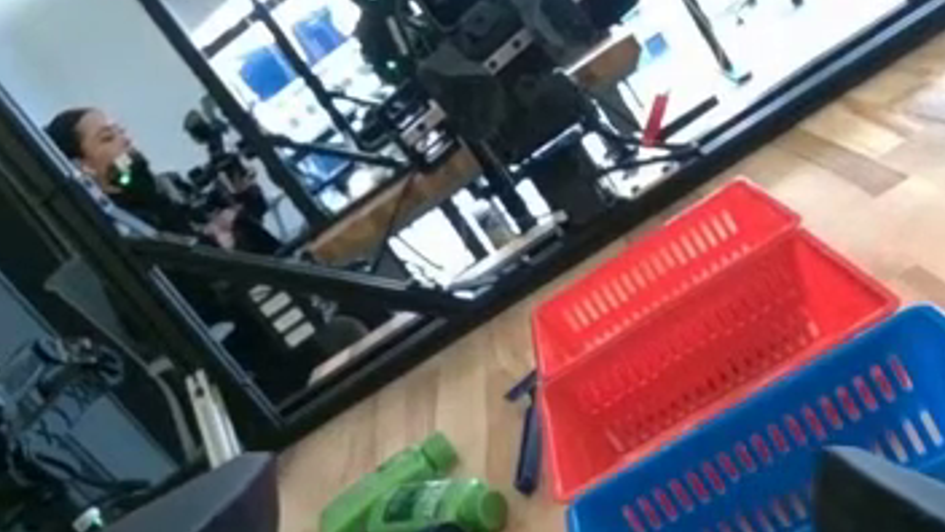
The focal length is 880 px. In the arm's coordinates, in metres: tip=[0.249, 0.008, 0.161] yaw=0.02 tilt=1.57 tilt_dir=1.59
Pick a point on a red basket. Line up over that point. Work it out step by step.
Red basket: pixel (707, 313)
Spot straight below the gripper: below the picture
Gap right in the picture ≈ 0.034 m
Gap up in the picture ≈ 0.318 m
Picture right, in the arm's axes = (cos(yaw), sin(yaw)) = (cos(0.02), sin(0.02)) = (1.000, 0.020)
Picture up, in the arm's axes = (-sin(yaw), cos(yaw)) = (-0.020, 1.000)
Move = gap right × picture right + gap up × picture up = 0.034 × (1.000, 0.020) + 0.318 × (-0.020, 1.000) = (0.028, 0.319) m
Goal = tip + move = (0.249, 0.008) + (0.028, 0.319) = (0.277, 0.327) m
Length of the move = √(0.028² + 0.319²) = 0.320 m
Lined up before moving (within 0.02 m)? 0.320 ≥ 0.02, so no
